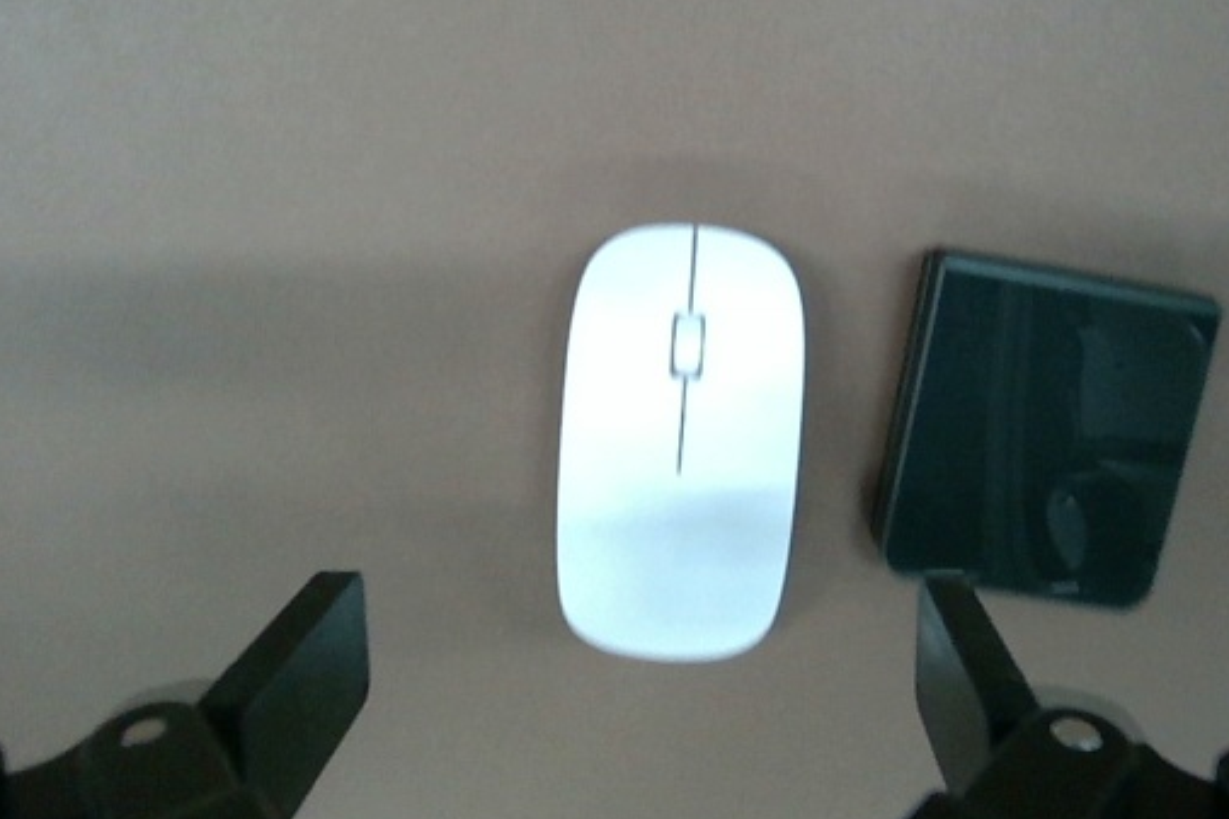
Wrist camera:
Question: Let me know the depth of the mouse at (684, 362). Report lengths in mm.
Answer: Roughly 215 mm.

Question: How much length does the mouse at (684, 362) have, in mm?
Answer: I'd guess 106 mm.

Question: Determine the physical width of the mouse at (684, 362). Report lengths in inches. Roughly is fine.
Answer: 2 in

